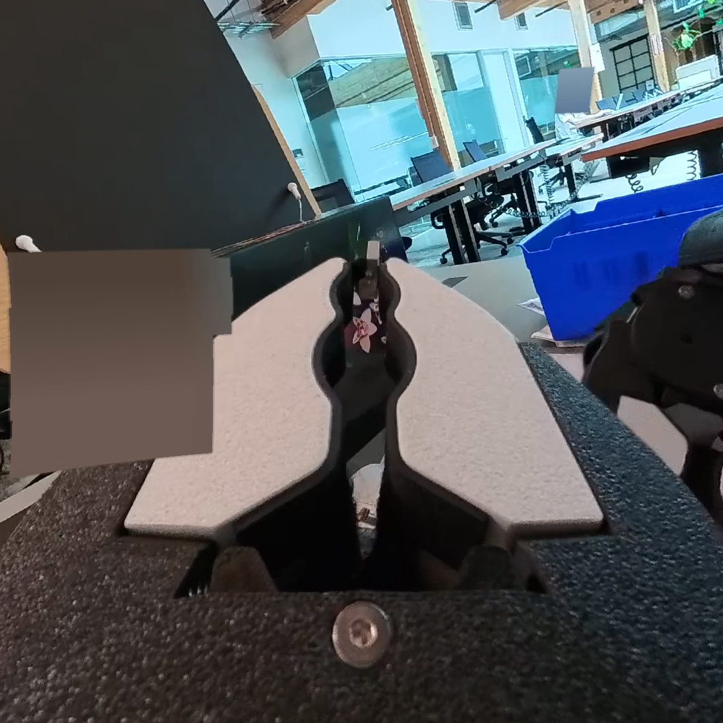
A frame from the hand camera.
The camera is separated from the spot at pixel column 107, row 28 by 414 millimeters.
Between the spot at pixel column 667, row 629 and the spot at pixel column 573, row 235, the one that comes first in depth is the spot at pixel column 667, row 629.
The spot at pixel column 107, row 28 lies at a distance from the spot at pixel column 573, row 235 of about 466 millimeters.
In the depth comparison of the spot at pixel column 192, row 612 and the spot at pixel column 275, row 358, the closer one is the spot at pixel column 192, row 612.
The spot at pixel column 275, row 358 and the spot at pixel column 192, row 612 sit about 46 millimeters from each other.
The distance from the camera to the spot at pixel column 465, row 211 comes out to 3616 millimeters.
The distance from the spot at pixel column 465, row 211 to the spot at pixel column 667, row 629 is 3841 millimeters.
